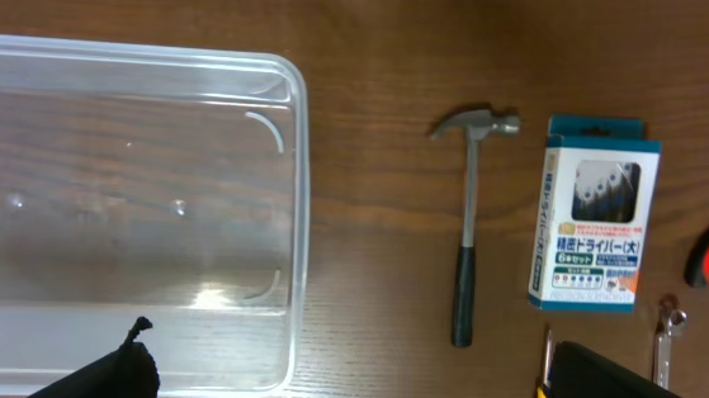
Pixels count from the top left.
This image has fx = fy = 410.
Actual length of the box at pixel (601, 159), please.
About 148mm.
